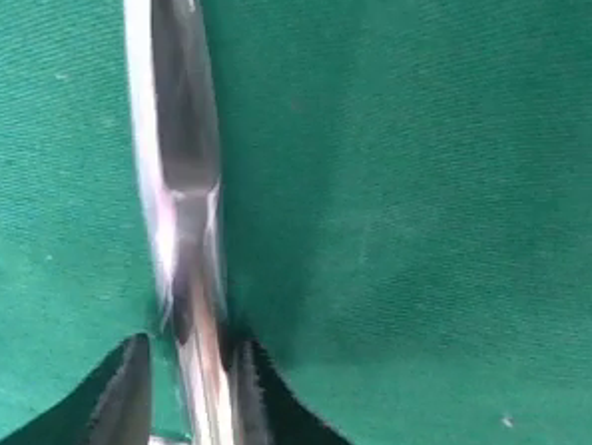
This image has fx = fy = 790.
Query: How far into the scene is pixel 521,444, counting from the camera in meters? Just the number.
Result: 0.152
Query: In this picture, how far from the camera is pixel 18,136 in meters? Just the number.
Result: 0.124
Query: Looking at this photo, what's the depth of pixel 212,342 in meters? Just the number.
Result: 0.147
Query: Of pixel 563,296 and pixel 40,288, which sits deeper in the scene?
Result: pixel 40,288
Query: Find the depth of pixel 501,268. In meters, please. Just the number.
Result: 0.123
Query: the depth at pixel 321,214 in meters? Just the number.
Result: 0.123
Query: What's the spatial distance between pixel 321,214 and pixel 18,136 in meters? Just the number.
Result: 0.050
